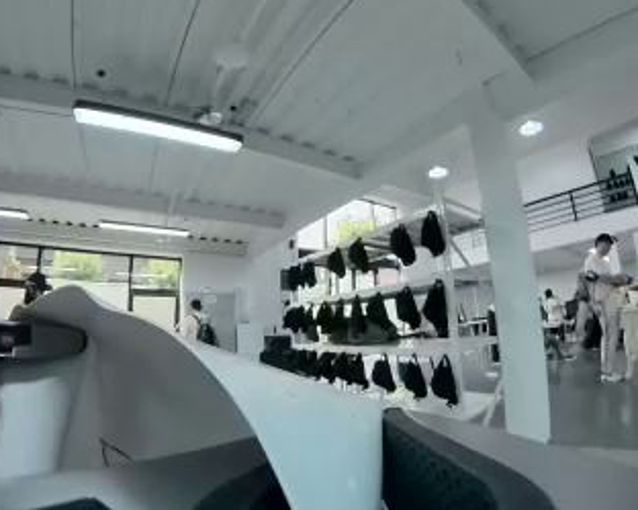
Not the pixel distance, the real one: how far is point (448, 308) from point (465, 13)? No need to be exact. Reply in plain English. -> In the real scene, point (448, 308) and point (465, 13) are separated by 160 cm, point to point.
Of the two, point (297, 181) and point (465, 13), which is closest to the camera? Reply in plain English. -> In this photo, of point (297, 181) and point (465, 13), the one closer to the camera is point (465, 13).
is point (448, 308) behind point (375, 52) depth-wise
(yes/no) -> no
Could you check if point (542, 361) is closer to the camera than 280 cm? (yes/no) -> yes
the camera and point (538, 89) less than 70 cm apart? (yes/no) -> no
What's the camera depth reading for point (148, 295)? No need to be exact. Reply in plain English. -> Looking through the camera, point (148, 295) is about 527 cm away.
